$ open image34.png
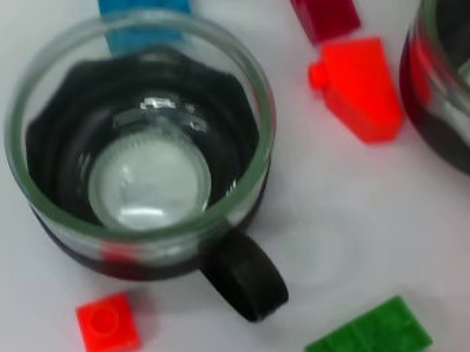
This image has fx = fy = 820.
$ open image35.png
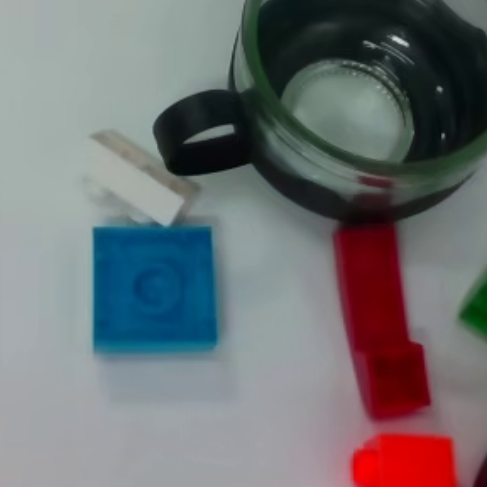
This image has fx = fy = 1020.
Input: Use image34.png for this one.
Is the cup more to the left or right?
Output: left
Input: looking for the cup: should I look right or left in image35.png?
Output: right
